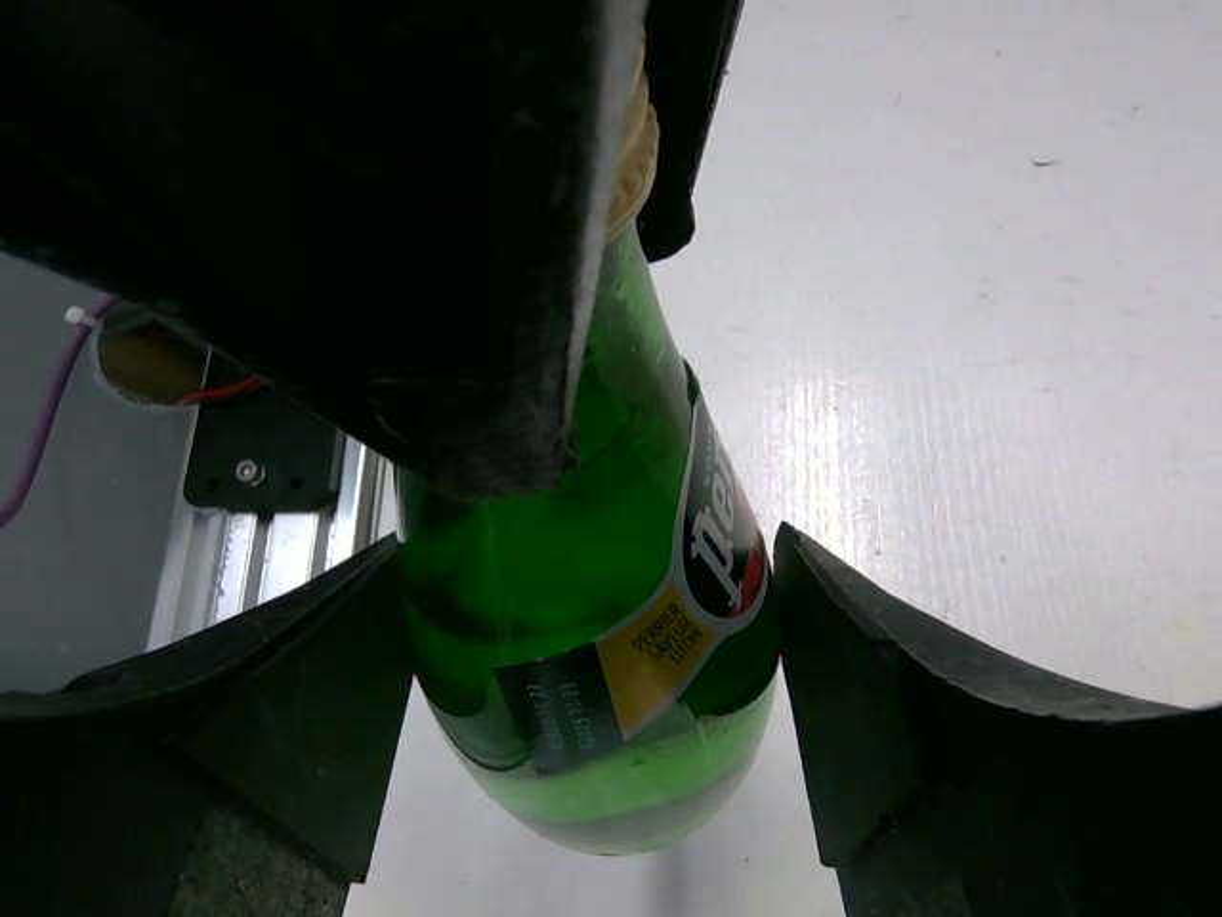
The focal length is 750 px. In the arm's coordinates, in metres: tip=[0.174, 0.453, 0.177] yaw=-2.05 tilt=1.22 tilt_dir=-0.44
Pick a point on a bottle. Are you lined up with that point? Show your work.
Bottle: pixel (596, 635)
Going straight down, the gripper lands at: (599, 548)
Error right in the image ≈ 0.007 m
Error up in the image ≈ -0.022 m
Image right, in the arm's axes = (cos(yaw), sin(yaw)) = (cos(-2.05), sin(-2.05)) = (-0.461, -0.887)
Image up, in the arm's axes = (-sin(yaw), cos(yaw)) = (0.887, -0.461)
Move = error right * image right + error up * image up = 0.007 * (-0.461, -0.887) + (-0.022) * (0.887, -0.461) = (-0.023, 0.004) m
Goal = tip + move = (0.174, 0.453) + (-0.023, 0.004) = (0.151, 0.457) m
Length of the move = sqrt((-0.023)^2 + 0.004^2) = 0.023 m
Lined up (within 0.02 m)? 0.023 >= 0.02, so no
